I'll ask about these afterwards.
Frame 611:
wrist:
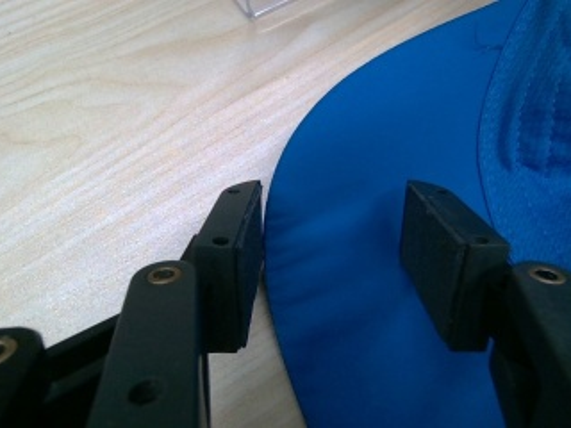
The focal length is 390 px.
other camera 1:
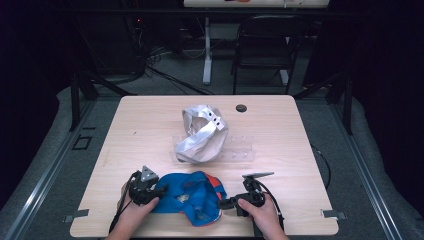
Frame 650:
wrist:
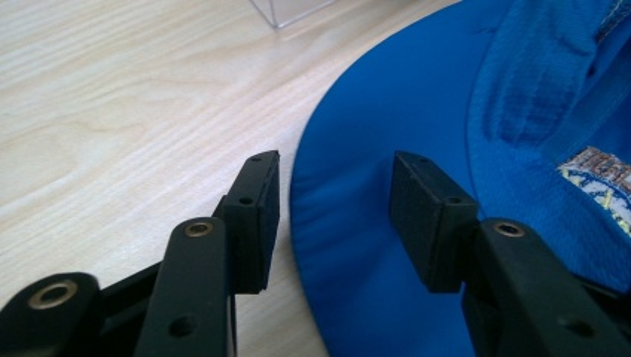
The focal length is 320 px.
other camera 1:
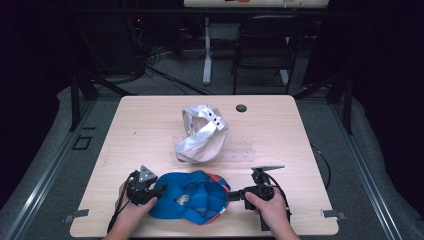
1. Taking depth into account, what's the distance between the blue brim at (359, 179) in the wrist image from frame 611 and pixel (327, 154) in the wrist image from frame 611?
A string stretched from the blue brim at (359, 179) in the wrist image from frame 611 to pixel (327, 154) in the wrist image from frame 611 would measure 12 millimeters.
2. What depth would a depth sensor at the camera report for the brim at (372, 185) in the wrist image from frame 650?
The camera is separated from the brim at (372, 185) in the wrist image from frame 650 by 114 millimeters.
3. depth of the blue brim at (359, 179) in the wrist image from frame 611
The depth of the blue brim at (359, 179) in the wrist image from frame 611 is 110 millimeters.
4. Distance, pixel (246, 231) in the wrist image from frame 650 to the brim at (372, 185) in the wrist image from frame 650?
A string stretched from pixel (246, 231) in the wrist image from frame 650 to the brim at (372, 185) in the wrist image from frame 650 would measure 53 millimeters.
